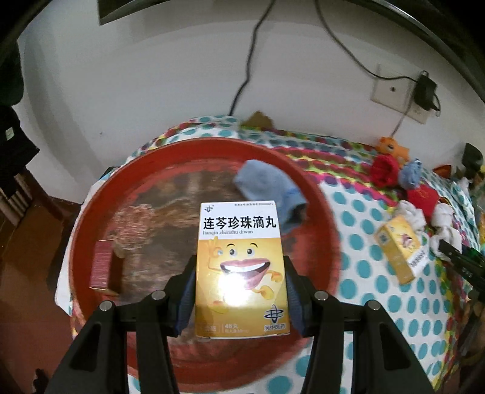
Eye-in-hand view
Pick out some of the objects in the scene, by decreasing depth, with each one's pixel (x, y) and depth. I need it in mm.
1. red round tray: [190, 171], 287 mm
2. red rolled cloth: [384, 169], 240 mm
3. blue cloth: [257, 180], 221 mm
4. dark red small box: [106, 273], 153 mm

